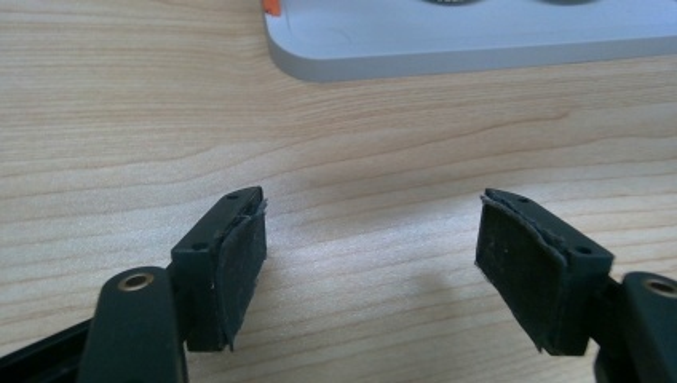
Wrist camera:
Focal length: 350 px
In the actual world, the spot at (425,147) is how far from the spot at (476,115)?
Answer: approx. 32 mm
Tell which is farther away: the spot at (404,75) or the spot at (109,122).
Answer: the spot at (404,75)
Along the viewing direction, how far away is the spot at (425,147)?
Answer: approx. 140 mm
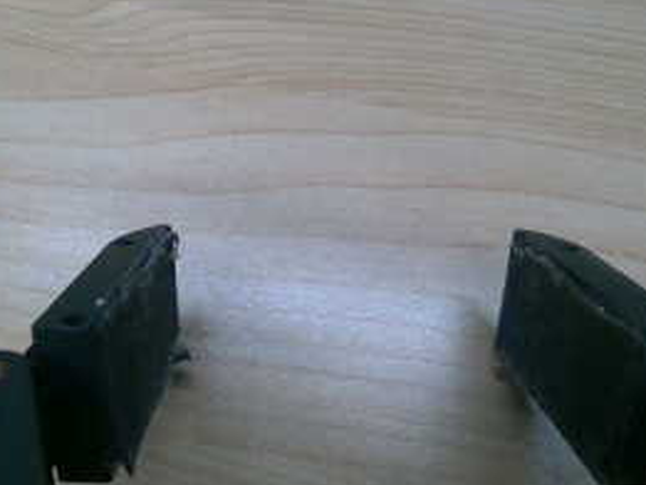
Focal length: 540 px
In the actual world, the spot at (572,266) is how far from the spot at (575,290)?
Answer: approx. 5 mm
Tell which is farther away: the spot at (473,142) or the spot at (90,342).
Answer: the spot at (473,142)
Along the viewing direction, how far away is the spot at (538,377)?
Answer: approx. 83 mm
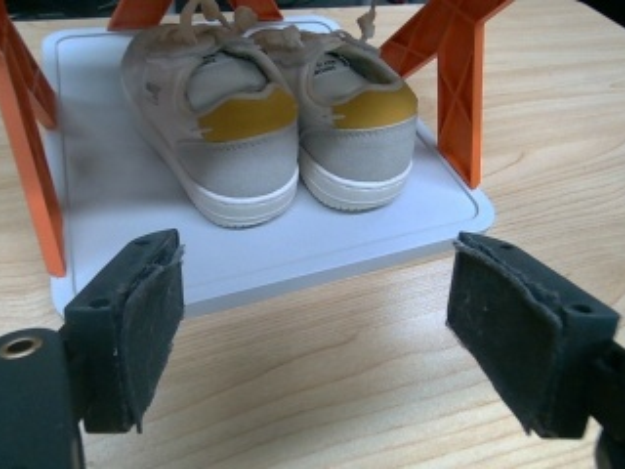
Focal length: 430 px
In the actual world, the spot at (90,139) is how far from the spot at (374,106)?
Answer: approx. 167 mm
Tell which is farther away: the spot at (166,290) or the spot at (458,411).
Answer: the spot at (458,411)
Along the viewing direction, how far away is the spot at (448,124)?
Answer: approx. 274 mm
